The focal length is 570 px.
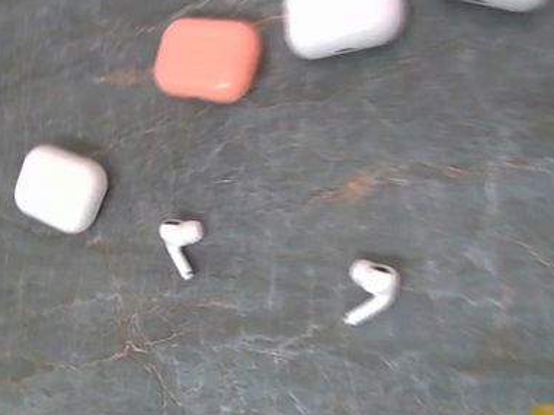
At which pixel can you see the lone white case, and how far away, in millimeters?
(63, 187), 323 millimeters

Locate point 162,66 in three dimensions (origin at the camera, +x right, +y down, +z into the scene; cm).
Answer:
(-6.4, -7.9, 31.6)

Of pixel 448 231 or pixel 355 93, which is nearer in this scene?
pixel 448 231

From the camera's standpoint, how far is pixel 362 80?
11.50 inches

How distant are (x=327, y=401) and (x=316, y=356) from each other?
0.84 inches

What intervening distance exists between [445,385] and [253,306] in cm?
9.8

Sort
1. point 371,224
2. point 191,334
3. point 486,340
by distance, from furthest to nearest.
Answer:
point 191,334
point 371,224
point 486,340

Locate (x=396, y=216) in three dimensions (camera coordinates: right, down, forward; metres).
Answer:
(0.057, 0.005, 0.273)

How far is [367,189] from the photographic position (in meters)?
0.280

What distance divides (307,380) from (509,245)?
0.112 meters

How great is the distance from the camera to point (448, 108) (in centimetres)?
27.4

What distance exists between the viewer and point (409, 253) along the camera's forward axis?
0.877 ft

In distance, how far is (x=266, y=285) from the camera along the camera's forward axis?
289 mm

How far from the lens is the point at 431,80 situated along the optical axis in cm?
27.9

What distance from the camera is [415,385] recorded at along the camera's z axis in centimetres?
25.5

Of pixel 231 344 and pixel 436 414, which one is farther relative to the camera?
pixel 231 344

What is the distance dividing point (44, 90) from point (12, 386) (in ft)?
0.621

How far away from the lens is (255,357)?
284mm
